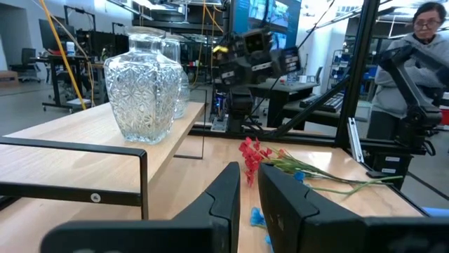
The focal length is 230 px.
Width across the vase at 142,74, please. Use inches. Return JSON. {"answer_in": 3.3}
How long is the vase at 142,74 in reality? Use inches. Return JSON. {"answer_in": 5.2}
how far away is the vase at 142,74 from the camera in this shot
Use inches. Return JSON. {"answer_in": 9.7}
